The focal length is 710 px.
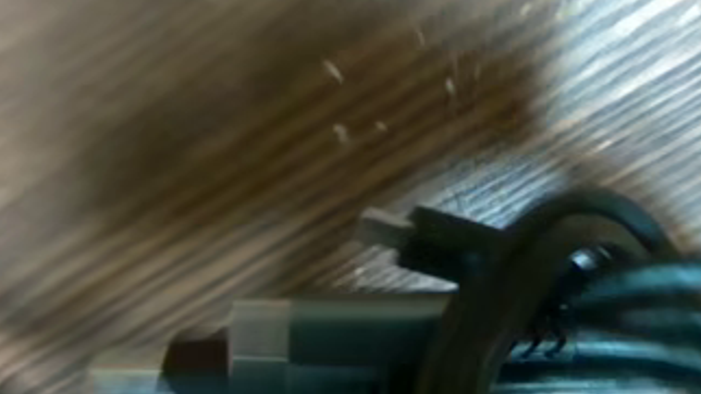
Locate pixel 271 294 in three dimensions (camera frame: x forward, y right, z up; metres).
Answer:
(0.133, -0.014, -0.018)

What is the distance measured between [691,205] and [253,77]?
80mm

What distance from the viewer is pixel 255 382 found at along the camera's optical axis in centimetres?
11.1

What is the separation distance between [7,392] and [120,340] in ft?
0.086

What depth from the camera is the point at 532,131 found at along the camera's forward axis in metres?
0.118

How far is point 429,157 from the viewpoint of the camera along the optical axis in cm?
12.1

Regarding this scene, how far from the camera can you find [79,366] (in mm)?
142

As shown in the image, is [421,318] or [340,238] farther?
[340,238]

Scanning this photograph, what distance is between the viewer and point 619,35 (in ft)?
0.364

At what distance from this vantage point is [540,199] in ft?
0.401

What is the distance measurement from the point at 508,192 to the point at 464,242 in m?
0.012

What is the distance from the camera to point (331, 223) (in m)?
0.127

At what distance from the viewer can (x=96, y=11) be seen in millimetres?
117

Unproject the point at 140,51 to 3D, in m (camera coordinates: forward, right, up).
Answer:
(0.119, -0.033, 0.023)

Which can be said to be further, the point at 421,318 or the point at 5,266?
the point at 5,266

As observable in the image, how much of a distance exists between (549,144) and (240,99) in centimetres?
5.3

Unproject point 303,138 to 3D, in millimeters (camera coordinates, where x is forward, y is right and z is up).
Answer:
(122, -7, 10)

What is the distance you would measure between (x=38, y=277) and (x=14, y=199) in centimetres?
1.5

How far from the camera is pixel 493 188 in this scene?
122mm

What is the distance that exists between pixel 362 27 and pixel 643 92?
0.048m
